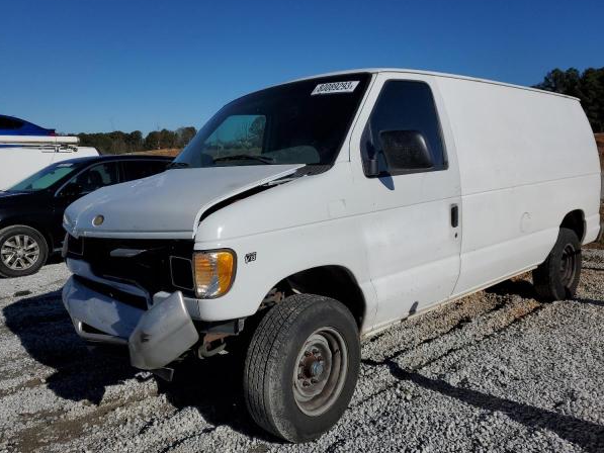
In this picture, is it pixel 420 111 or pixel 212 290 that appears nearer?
pixel 212 290

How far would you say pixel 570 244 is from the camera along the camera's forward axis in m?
5.18

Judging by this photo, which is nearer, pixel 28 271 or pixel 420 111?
pixel 420 111

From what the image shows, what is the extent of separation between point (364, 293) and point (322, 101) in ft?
4.36

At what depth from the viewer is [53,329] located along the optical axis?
495 cm

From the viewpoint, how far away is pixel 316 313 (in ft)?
9.10

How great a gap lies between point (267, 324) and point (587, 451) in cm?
178

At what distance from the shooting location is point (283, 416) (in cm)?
268

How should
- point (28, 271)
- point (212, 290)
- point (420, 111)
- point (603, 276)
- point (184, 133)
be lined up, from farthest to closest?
point (184, 133), point (28, 271), point (603, 276), point (420, 111), point (212, 290)

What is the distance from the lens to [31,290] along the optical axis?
6.59m

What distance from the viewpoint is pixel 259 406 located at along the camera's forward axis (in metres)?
2.64

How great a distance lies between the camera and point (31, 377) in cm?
388

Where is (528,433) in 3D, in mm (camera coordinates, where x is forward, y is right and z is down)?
(2849, 1259, 1149)

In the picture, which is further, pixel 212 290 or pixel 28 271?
pixel 28 271

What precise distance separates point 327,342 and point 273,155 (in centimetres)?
125

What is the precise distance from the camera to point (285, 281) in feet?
10.0

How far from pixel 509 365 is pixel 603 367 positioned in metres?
0.65

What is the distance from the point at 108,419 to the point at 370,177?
2236mm

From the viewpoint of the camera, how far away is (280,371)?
8.65ft

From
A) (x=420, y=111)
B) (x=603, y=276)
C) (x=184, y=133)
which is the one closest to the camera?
(x=420, y=111)

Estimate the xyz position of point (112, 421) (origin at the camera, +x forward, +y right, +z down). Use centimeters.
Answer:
(318, -118, 122)

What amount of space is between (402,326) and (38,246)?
5883 millimetres

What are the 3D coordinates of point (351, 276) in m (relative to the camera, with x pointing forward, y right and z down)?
(3.06, 0.30, 0.30)
